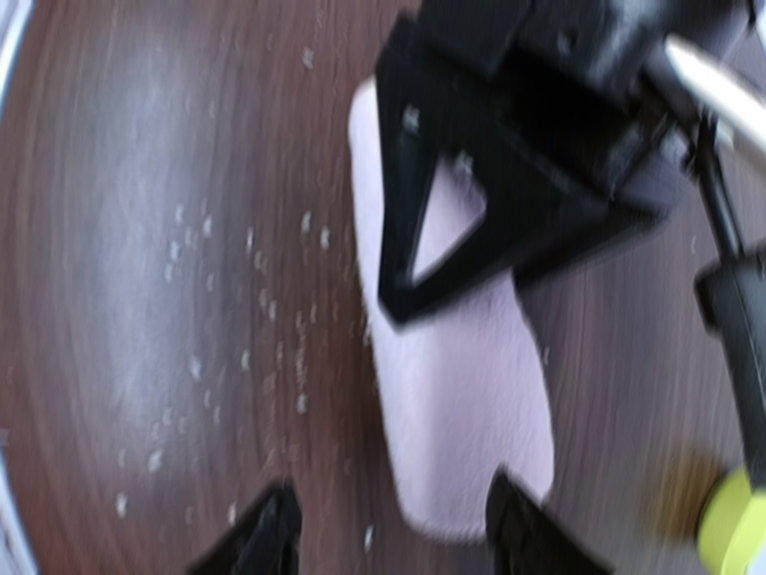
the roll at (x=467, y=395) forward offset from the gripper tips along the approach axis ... 0.03 metres
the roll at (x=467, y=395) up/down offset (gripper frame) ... 0.01 metres up
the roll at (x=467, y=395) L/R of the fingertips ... right
